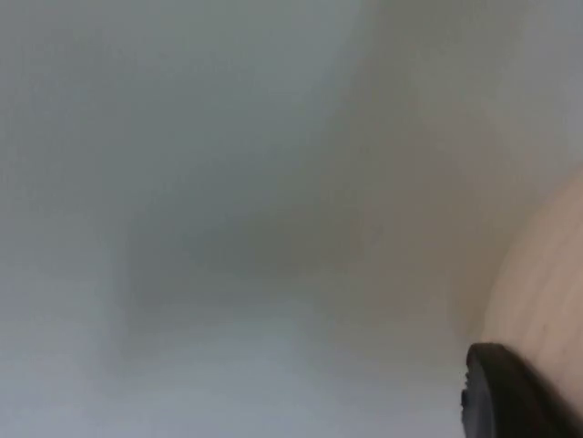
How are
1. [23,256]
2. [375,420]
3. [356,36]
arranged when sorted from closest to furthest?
[23,256] → [356,36] → [375,420]

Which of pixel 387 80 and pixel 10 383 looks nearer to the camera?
pixel 10 383

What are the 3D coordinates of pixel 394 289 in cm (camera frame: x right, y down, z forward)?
(2.8, 1.7, 15.7)

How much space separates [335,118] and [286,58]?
1.9 centimetres

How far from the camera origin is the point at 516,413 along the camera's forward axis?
0.088m

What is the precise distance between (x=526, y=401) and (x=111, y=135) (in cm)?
8.9

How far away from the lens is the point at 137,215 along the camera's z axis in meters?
0.117

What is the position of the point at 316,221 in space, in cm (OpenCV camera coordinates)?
(0.5, -0.2, 14.0)

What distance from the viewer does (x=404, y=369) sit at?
0.167 metres

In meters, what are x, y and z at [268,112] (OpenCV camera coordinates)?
(-0.006, -0.026, 0.125)

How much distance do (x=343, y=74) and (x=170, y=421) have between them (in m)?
0.092

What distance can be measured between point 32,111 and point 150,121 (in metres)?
0.021

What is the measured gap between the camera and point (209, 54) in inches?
4.54

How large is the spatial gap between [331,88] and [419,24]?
0.096ft

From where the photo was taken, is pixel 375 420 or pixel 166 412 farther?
pixel 375 420

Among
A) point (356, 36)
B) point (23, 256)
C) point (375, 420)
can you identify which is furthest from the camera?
point (375, 420)

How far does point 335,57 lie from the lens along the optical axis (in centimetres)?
13.0

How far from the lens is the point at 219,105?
0.392 ft

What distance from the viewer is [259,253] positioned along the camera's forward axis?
0.134 meters

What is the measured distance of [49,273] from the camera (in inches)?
4.37

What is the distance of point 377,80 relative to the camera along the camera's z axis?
5.43 inches

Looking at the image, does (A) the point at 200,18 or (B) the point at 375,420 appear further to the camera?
(B) the point at 375,420

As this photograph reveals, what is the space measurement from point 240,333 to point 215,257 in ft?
0.071
